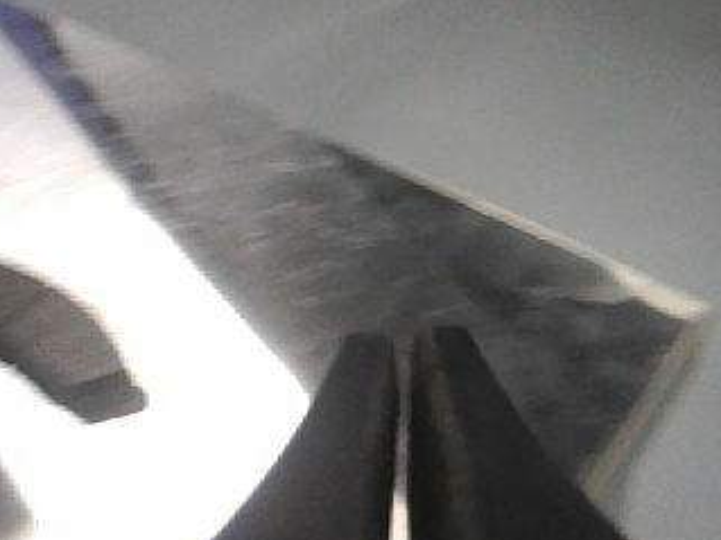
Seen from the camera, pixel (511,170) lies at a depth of 70.2 inches.
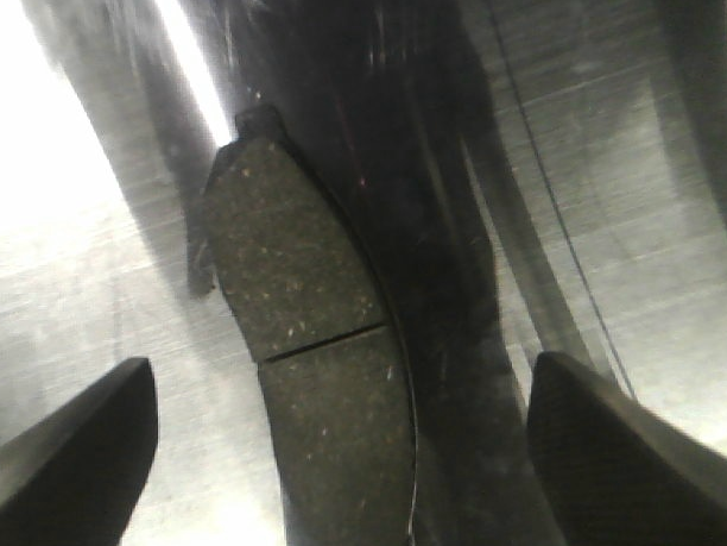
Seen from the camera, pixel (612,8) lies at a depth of 5.8 inches.
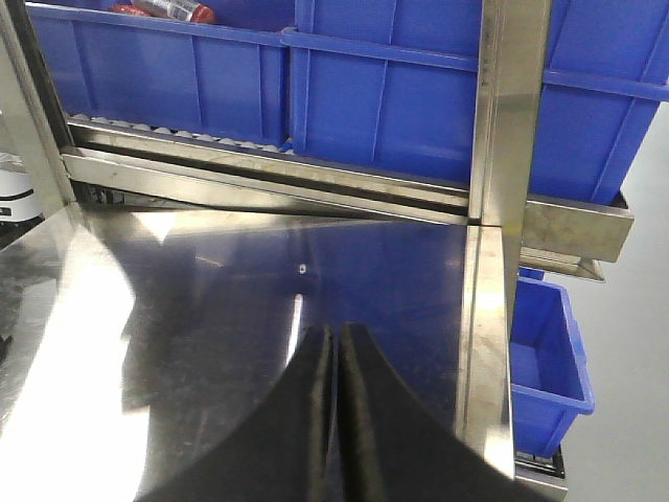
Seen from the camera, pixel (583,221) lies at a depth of 25.4 inches.
